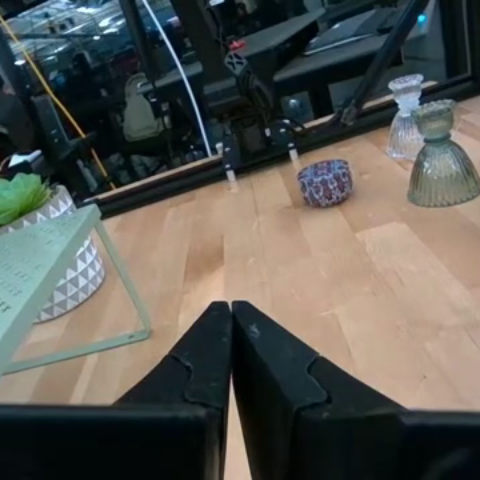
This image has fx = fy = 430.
width of the purple holder in scene ... 5.8 centimetres.
lens-to-white patterned pot distance ... 53.3 centimetres.
the purple holder depth from viewpoint ... 51.0 centimetres.
